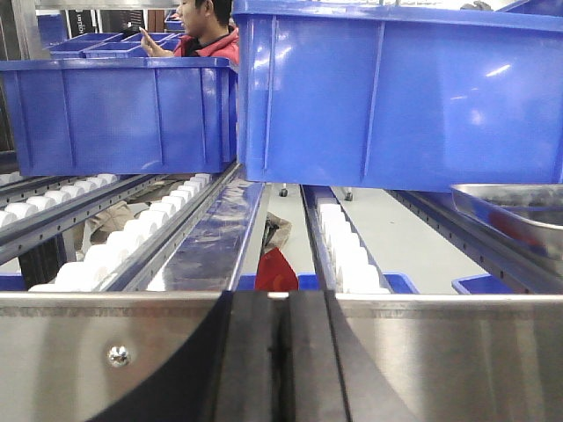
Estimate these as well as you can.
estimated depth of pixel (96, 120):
67 cm.
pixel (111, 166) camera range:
69 cm.
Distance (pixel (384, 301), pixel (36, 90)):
66 cm.
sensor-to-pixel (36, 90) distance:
65 cm.
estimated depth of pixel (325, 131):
45 cm.
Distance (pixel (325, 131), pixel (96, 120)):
40 cm.
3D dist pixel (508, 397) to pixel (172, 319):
13 cm.
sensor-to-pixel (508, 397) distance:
17 cm.
